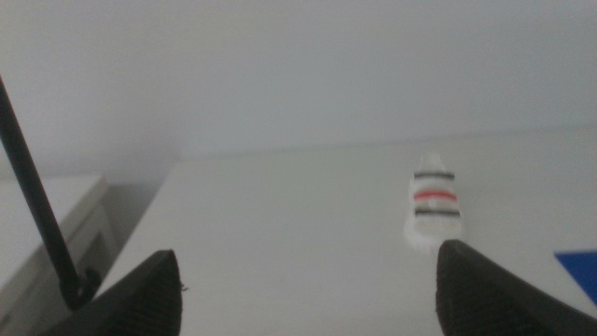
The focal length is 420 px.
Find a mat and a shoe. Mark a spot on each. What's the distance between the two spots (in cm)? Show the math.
Mat: at (580, 266), depth ≈ 35.5 cm
Shoe: at (434, 201), depth ≈ 40.7 cm
Offset across the image ≈ 11.8 cm
Depth offset = 40.7 - 35.5 = 5.2 cm
Straight-line distance = √(offset across the image² + depth offset²) = √(11.8² + 5.2²) = 12.9 cm
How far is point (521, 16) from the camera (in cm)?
56.8
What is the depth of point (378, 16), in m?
0.570
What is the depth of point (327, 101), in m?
0.622
